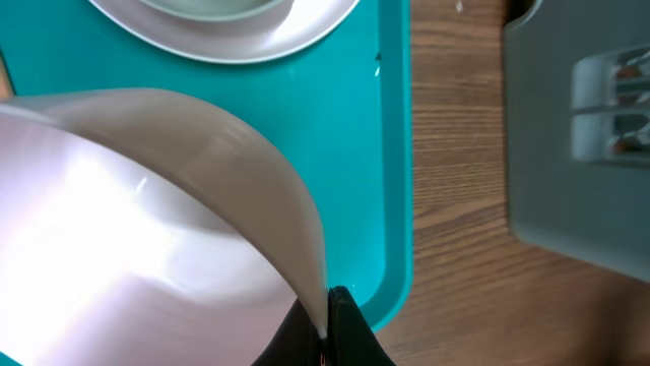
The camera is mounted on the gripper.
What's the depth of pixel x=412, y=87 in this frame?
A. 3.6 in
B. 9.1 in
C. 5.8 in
B
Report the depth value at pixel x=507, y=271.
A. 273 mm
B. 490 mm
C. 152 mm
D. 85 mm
A
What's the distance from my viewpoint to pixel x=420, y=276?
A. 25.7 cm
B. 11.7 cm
A
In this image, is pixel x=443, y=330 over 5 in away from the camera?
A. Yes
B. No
A
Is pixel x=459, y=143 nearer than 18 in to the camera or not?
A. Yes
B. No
A
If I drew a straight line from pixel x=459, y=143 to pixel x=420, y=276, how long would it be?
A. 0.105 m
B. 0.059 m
A
